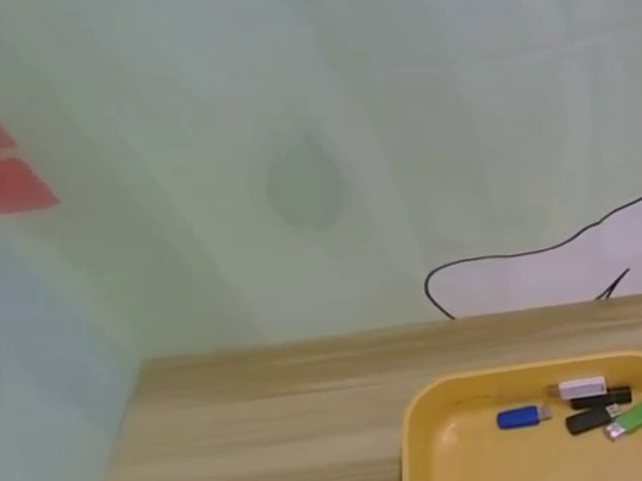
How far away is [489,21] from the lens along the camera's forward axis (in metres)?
0.450

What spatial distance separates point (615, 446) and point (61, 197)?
51.9cm

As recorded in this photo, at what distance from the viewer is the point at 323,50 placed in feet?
1.594

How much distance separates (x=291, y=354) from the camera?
2.345 ft

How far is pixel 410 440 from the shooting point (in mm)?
561

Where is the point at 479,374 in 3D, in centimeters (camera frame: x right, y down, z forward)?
(14.4, 13.6, 60.5)

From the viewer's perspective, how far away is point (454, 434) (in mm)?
608

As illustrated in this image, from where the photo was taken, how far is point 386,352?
68.8cm

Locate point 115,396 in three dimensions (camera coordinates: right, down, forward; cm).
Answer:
(-19.4, 16.9, 71.8)

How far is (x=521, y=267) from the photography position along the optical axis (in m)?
0.638

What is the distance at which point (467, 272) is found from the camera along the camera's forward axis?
650 mm

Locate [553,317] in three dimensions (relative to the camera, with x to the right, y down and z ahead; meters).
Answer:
(0.238, 0.088, 0.669)

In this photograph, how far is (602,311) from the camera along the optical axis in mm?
657
